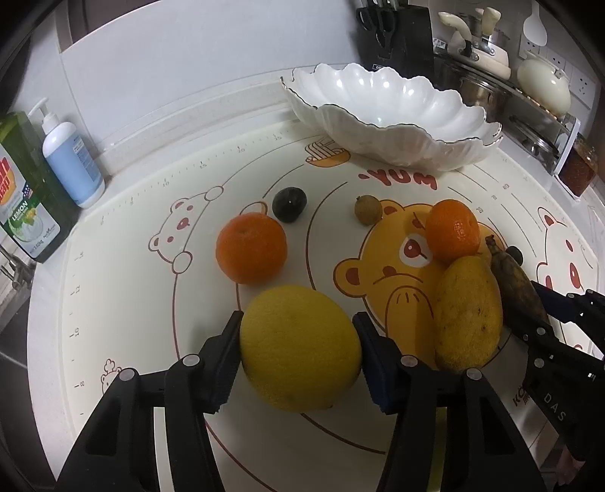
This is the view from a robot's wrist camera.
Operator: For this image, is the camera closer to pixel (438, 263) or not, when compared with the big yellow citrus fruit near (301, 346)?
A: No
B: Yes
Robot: A
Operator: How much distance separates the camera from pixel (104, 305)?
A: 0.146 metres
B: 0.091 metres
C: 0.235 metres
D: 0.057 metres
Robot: A
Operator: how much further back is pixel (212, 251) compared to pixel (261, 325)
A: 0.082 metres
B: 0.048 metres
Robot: A
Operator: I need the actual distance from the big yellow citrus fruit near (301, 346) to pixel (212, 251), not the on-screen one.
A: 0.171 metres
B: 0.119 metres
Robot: B
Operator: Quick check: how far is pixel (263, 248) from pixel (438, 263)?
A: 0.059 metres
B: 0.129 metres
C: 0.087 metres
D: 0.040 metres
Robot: B
